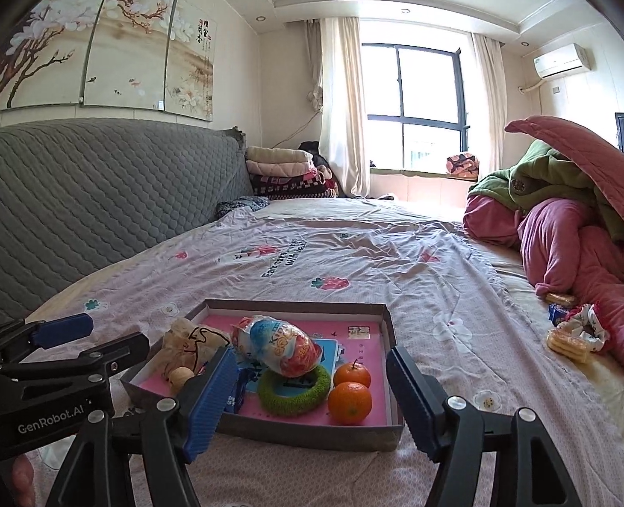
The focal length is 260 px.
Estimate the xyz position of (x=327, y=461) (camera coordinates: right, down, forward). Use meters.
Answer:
(0.013, 0.172, 0.168)

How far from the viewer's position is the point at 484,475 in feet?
0.40

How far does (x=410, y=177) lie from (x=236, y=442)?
296.4 centimetres

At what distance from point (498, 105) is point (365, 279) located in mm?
3044

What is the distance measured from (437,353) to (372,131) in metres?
3.46

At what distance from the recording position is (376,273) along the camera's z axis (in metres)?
0.56

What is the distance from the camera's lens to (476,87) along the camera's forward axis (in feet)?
7.40

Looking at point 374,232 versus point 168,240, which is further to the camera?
point 168,240

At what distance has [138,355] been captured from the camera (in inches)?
5.01

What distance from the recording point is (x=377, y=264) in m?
0.61

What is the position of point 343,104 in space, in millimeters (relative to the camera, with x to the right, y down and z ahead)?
(323, -1578, 2443)

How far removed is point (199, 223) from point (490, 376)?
133.2 cm

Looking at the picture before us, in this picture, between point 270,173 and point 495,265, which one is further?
point 270,173

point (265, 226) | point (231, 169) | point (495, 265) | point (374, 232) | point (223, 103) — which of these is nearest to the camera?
point (495, 265)

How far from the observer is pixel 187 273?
58.3 centimetres

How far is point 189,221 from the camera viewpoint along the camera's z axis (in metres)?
1.18

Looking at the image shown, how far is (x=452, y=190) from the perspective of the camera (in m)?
2.63

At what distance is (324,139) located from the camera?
260.6cm

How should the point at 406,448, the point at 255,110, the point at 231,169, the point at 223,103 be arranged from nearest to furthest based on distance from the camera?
the point at 406,448, the point at 231,169, the point at 223,103, the point at 255,110

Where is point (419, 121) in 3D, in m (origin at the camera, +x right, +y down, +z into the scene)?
(1.437, -1.824, 3.027)

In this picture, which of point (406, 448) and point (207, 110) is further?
point (207, 110)

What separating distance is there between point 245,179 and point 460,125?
2.99m

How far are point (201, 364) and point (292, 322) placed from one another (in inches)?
6.44
